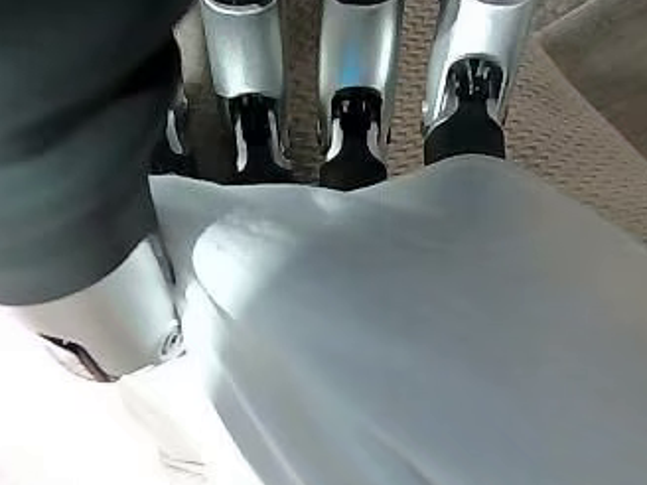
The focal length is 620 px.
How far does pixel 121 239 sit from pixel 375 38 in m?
0.074

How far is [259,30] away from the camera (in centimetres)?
12.8

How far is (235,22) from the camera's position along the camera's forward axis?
12.5cm

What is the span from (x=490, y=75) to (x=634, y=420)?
0.068 m

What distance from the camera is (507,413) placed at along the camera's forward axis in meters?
0.102

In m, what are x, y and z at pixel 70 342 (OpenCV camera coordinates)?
(-0.035, 0.014, 0.082)

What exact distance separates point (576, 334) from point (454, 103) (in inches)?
2.00

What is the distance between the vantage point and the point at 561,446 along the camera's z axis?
10.2cm

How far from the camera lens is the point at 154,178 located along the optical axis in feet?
0.349

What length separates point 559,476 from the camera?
0.100m

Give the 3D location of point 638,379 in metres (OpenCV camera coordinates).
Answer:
(0.054, 0.024, 0.112)

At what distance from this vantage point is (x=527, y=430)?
0.335 feet

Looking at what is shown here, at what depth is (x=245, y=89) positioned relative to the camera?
134 mm

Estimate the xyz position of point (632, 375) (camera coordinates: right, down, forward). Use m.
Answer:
(0.053, 0.023, 0.112)

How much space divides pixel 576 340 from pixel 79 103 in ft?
0.299

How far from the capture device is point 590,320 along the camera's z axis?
116 millimetres

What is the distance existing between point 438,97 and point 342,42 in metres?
0.023
